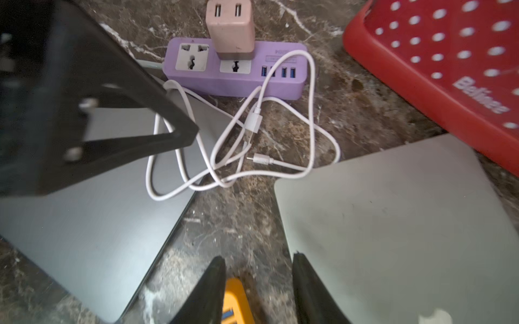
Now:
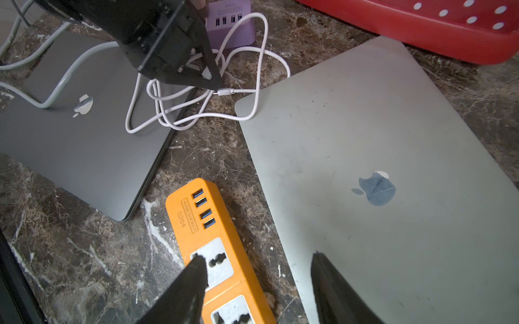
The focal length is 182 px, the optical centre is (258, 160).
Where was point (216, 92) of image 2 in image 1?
[250, 157]
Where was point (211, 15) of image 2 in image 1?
[257, 58]
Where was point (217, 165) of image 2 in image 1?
[244, 255]
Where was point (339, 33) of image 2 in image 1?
[399, 112]
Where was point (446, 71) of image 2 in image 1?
[509, 189]
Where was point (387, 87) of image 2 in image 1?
[454, 202]
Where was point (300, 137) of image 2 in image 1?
[353, 246]
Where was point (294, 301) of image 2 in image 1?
out of view
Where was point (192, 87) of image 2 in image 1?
[222, 144]
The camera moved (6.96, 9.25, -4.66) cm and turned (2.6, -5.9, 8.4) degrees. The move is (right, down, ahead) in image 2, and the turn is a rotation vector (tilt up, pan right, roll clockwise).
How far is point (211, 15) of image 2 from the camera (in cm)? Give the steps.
In image 1: (257, 58)
Lens distortion: small, but non-square pixels can throw off triangulation
Depth ≈ 25.2 cm
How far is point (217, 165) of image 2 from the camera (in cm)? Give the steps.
In image 1: (244, 255)
Lens distortion: small, but non-square pixels can throw off triangulation
Depth ≈ 22.6 cm
